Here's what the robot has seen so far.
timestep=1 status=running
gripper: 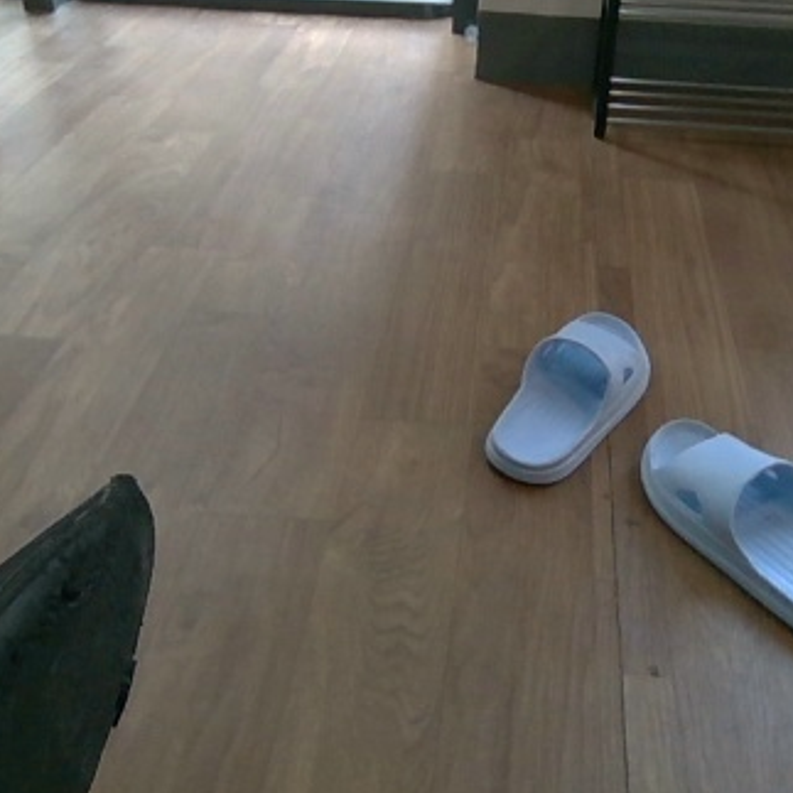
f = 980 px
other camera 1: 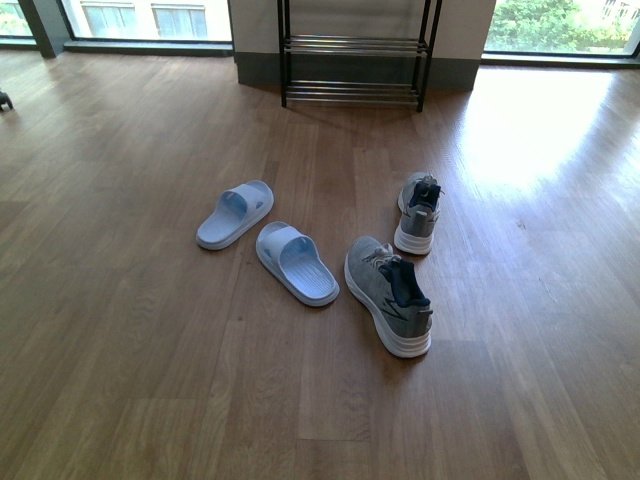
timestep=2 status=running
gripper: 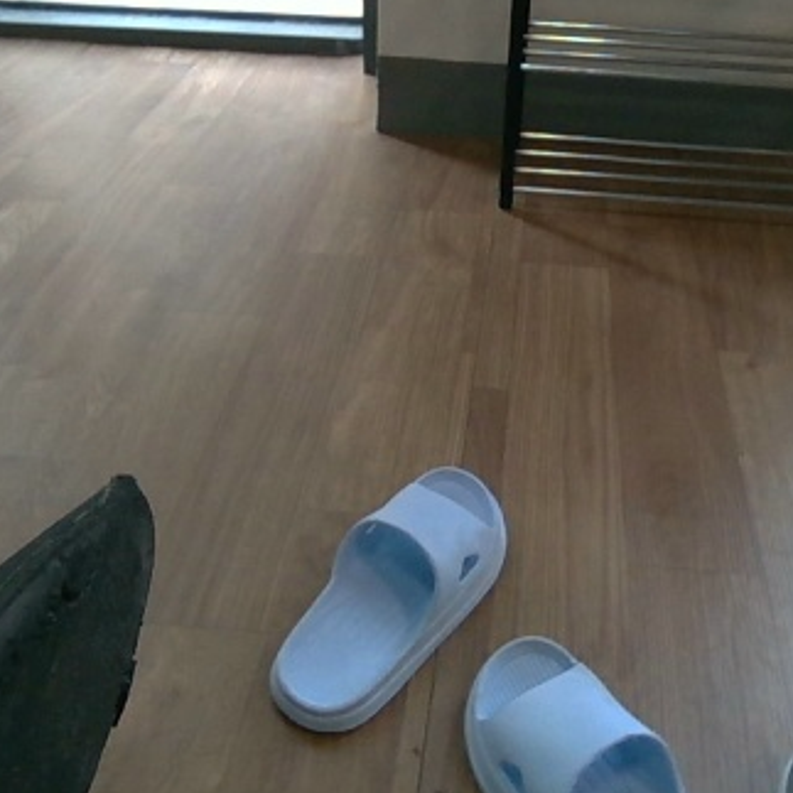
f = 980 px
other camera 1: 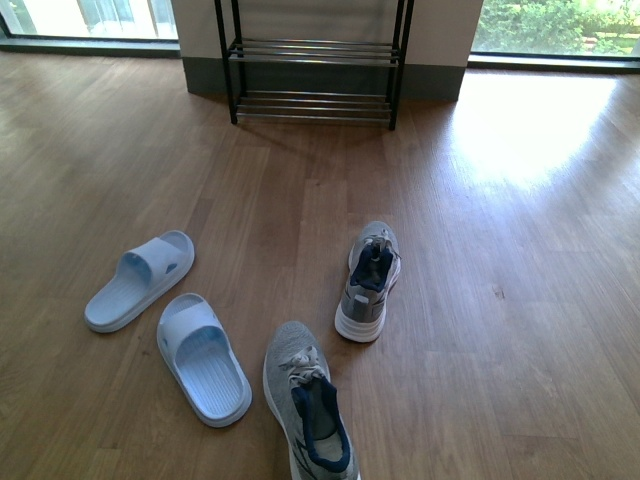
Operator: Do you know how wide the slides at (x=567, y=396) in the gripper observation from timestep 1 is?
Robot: About 9.9 centimeters.
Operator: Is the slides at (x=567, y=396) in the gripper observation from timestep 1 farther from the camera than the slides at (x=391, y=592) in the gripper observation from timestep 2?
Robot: Yes.
